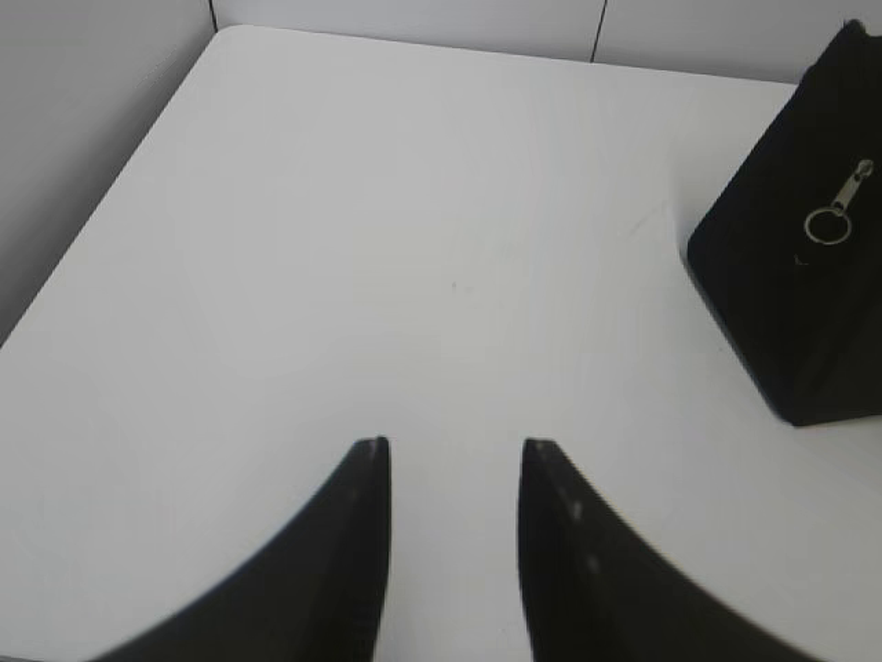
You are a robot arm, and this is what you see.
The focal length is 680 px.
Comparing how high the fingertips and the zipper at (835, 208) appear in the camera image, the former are lower.
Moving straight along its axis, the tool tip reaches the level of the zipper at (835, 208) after 280 mm.
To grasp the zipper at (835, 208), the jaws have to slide right.
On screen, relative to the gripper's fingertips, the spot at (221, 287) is higher.
